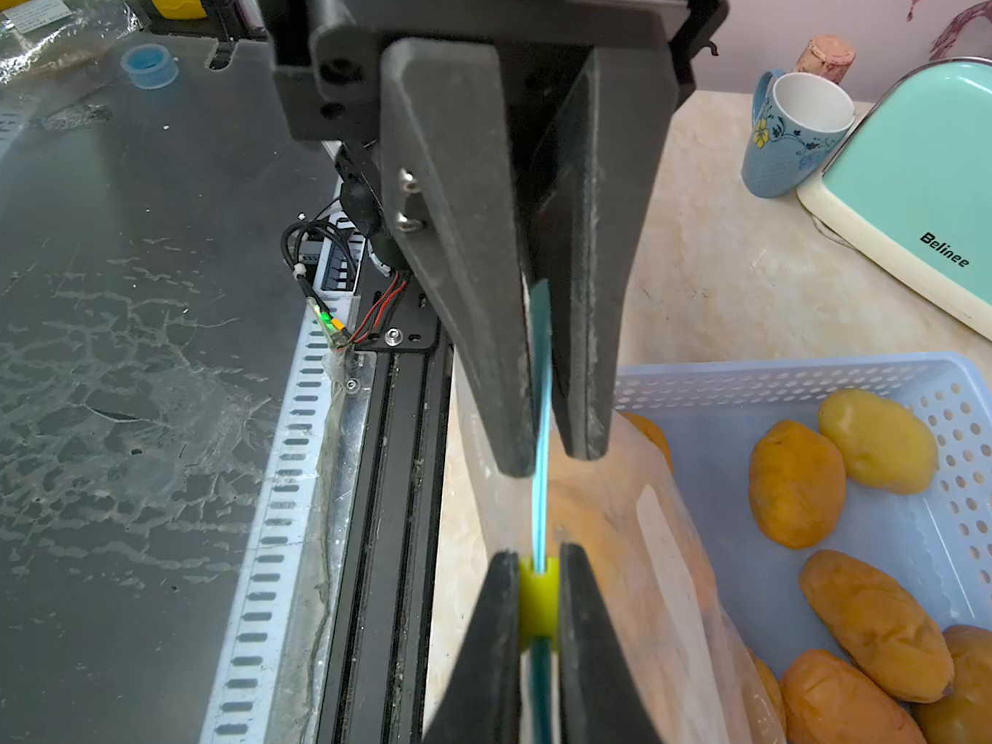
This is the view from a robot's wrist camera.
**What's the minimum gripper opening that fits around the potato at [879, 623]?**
Measured across, the potato at [879, 623] comes to 0.052 metres.

